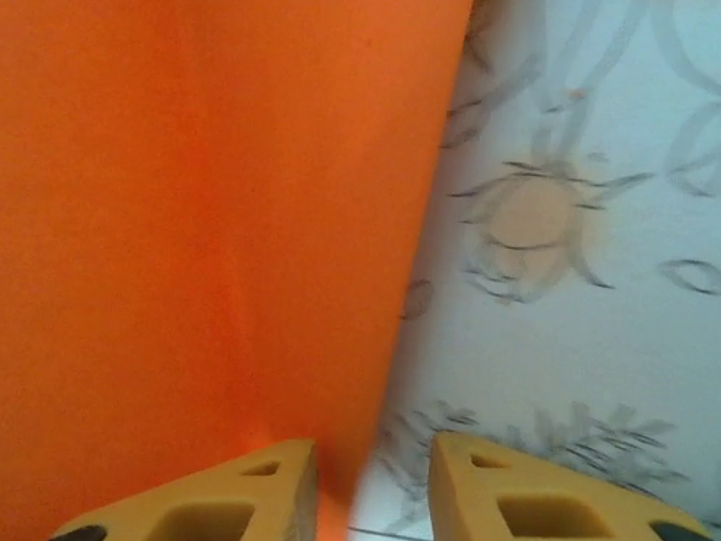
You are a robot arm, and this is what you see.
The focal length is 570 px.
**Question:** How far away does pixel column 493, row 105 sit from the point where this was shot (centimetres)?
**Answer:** 7.6 centimetres

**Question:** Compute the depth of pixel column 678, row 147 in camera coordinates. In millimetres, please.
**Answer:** 64 millimetres

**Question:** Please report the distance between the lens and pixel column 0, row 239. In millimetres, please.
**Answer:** 92 millimetres

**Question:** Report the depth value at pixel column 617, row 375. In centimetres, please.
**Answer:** 7.4 centimetres

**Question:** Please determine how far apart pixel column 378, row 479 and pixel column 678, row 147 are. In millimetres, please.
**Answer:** 74 millimetres

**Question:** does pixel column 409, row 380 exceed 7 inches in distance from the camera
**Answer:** no

